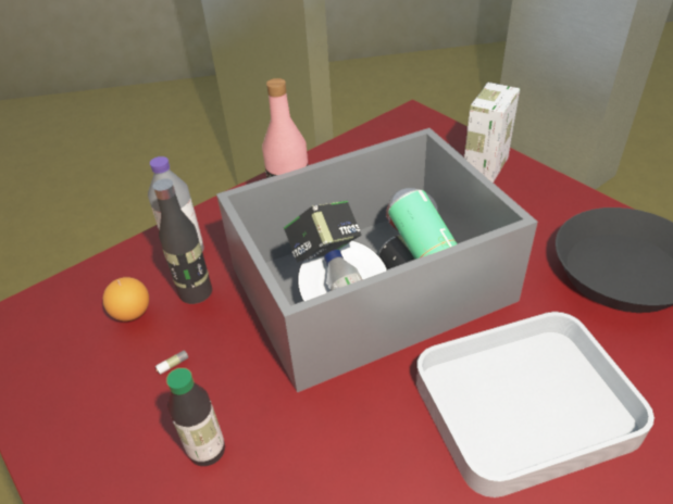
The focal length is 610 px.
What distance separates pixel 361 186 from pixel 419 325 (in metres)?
0.296

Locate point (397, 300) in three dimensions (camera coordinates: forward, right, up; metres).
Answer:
(0.871, 0.087, -0.069)

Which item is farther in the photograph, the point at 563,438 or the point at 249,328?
the point at 249,328

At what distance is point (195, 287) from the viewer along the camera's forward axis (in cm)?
102.4

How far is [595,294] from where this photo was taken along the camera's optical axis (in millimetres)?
980

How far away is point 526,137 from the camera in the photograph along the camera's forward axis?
8.917 feet

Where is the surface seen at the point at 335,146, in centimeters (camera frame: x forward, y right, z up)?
(139.2, -0.3, 23.9)

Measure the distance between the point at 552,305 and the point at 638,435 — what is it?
0.272 meters

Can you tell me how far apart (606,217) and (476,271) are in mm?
356

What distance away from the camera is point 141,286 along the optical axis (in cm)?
101.1

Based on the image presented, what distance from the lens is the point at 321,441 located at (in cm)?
84.0

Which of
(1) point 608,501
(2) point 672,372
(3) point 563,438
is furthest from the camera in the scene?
(2) point 672,372

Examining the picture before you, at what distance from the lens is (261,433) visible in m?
0.853

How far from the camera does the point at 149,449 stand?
84.3 cm

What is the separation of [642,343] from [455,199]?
0.376 metres

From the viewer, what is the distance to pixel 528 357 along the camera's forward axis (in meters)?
0.926

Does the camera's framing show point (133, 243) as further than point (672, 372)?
Yes
